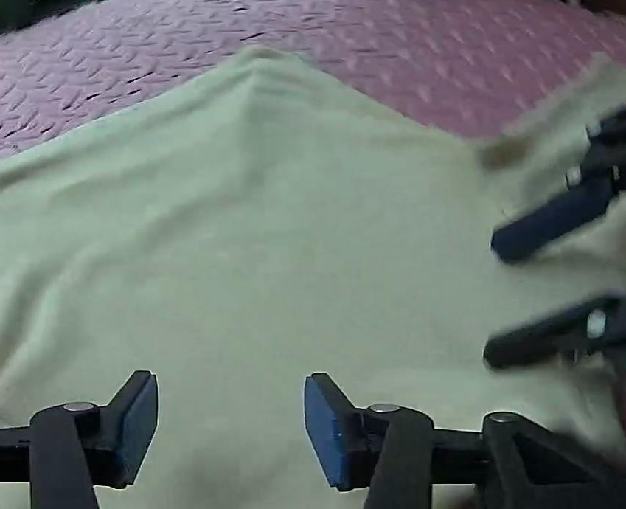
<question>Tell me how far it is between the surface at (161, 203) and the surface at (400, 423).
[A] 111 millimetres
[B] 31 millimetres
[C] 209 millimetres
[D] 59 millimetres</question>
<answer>[C]</answer>
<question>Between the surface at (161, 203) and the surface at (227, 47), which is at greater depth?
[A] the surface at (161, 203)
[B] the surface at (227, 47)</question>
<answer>[B]</answer>
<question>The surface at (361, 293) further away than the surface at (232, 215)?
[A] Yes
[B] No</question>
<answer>[B]</answer>
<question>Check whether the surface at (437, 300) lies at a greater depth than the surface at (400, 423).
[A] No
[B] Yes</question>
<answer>[B]</answer>
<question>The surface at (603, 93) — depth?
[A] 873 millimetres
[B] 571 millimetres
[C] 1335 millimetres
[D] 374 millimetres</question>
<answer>[D]</answer>
